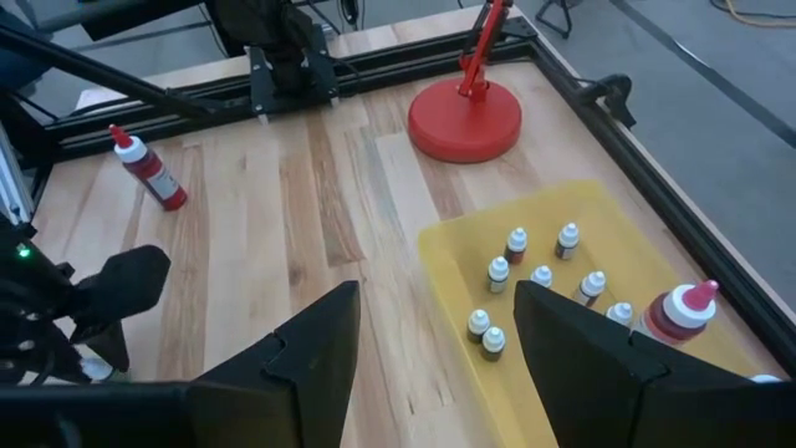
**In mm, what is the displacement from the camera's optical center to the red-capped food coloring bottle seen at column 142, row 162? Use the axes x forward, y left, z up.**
(439, 281, 71)

